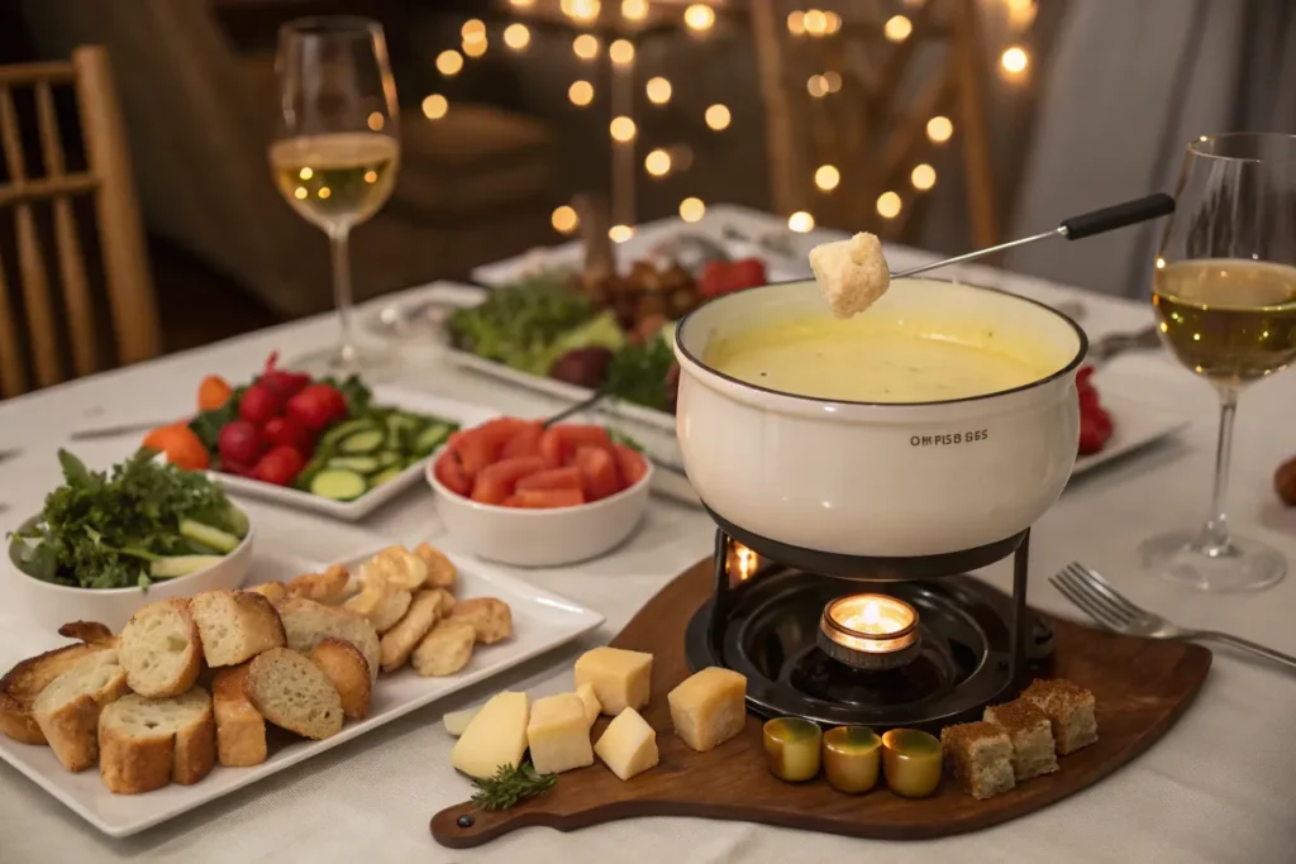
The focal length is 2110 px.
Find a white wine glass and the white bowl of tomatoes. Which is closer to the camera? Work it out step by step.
White wine glass: pixel (337, 153), depth: about 139.9 cm
White bowl of tomatoes: pixel (539, 490), depth: about 111.3 cm
Comparison: 111.3 < 139.9
Answer: white bowl of tomatoes
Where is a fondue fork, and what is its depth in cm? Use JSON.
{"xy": [1070, 228], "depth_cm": 101.6}
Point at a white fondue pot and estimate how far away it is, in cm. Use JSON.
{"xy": [877, 442], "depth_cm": 90.4}
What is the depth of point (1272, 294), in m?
1.051
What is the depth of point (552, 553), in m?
1.118
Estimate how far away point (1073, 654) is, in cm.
101.4
